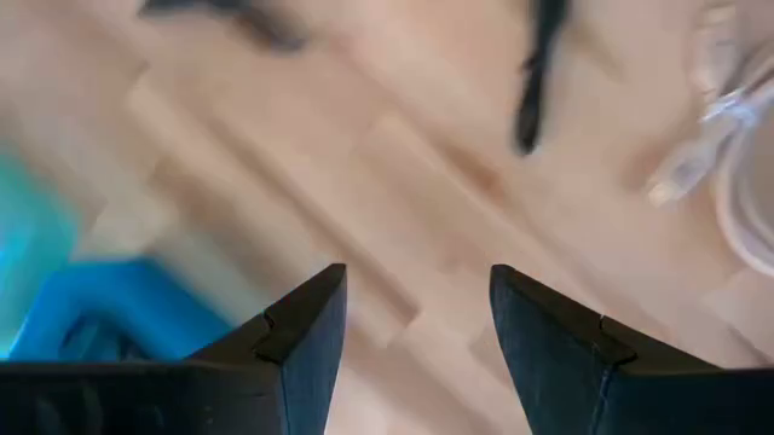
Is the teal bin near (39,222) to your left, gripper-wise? yes
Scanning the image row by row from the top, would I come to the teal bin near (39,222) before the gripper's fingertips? yes
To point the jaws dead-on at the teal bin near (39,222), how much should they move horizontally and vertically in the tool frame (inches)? 11.4 in left, 2.0 in down
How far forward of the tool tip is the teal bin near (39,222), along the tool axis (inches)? 7.5 in
